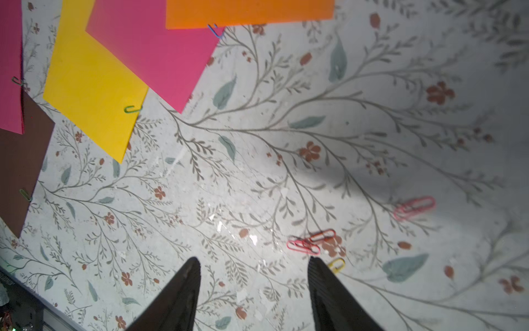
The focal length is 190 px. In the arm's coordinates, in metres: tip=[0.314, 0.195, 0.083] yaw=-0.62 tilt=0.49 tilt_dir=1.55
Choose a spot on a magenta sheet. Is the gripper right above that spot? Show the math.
Magenta sheet: pixel (166, 56)
Going straight down, the gripper lands at: (281, 219)
Offset right in the picture ≈ -0.114 m
Offset up in the picture ≈ 0.141 m
Picture right, in the arm's axes = (cos(yaw), sin(yaw)) = (cos(-0.62), sin(-0.62)) = (0.814, -0.581)
Picture up, in the arm's axes = (-sin(yaw), cos(yaw)) = (0.581, 0.814)
Move = offset right × picture right + offset up × picture up = -0.114 × (0.814, -0.581) + 0.141 × (0.581, 0.814) = (-0.011, 0.181) m
Target = tip + move = (0.314, 0.195) + (-0.011, 0.181) = (0.303, 0.376) m
Length of the move = √((-0.011)² + 0.181²) = 0.181 m
Lined up (within 0.02 m)? 0.181 ≥ 0.02, so no
